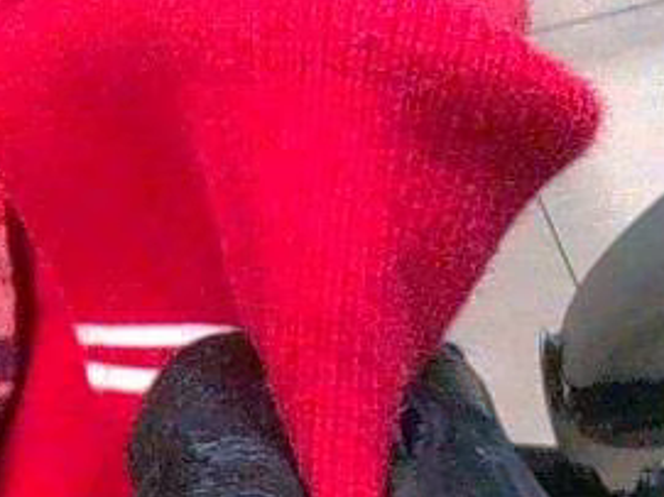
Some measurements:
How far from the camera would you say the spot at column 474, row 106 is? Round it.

6 cm.

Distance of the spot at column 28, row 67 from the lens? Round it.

9 cm.

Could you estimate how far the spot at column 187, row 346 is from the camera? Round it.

8 cm.

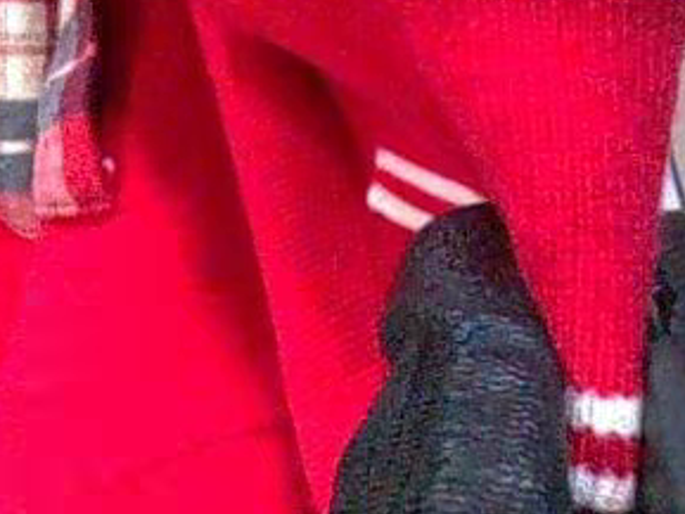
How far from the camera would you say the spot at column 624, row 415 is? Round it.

6 cm.

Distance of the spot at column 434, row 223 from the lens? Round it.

8 cm.

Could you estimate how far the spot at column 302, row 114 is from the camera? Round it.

12 cm.

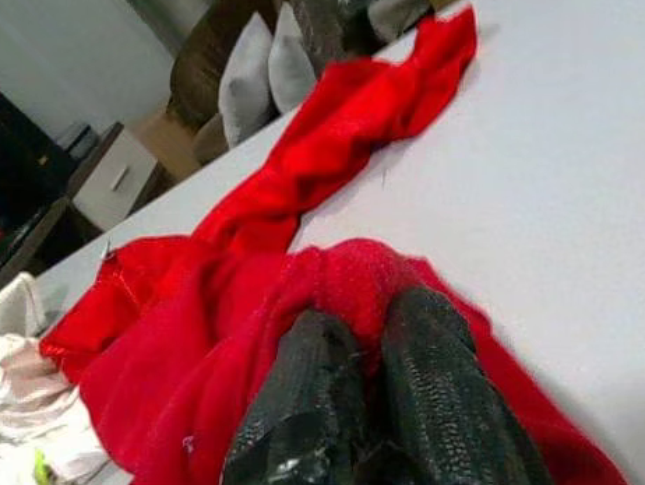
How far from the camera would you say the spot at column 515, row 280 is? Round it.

29 cm.

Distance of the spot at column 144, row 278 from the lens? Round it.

46 cm.

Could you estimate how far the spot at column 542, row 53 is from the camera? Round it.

44 cm.

